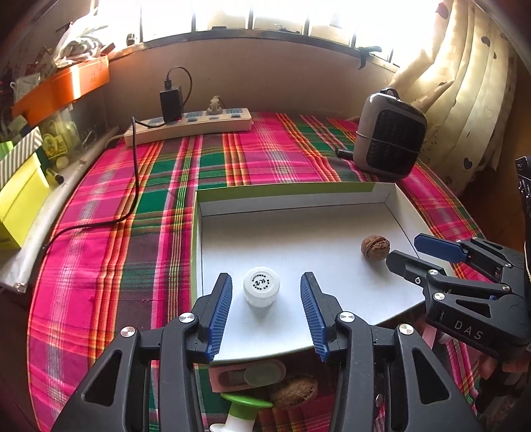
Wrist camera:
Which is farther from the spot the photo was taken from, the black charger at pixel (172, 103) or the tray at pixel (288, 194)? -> the black charger
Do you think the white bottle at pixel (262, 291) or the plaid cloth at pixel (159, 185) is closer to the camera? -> the white bottle
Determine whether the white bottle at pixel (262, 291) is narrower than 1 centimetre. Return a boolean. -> false
